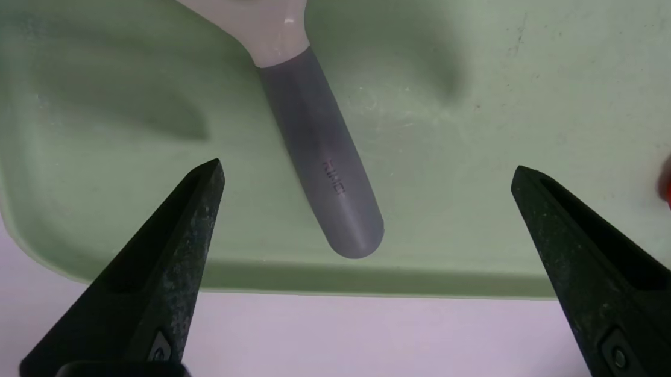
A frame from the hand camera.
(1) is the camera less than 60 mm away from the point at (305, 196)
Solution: no
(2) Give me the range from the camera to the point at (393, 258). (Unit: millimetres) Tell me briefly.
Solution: About 191 mm from the camera.
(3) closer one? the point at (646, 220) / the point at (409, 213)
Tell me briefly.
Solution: Looks like the point at (409, 213).
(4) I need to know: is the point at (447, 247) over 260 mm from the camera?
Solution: no
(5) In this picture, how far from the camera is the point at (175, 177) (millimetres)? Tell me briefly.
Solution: That's 141 mm.
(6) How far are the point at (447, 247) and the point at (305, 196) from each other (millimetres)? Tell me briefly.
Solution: About 87 mm.
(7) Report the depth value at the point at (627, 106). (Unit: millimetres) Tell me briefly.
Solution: 161 mm.
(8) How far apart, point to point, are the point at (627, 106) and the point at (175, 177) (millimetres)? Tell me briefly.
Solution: Around 185 mm, point to point.
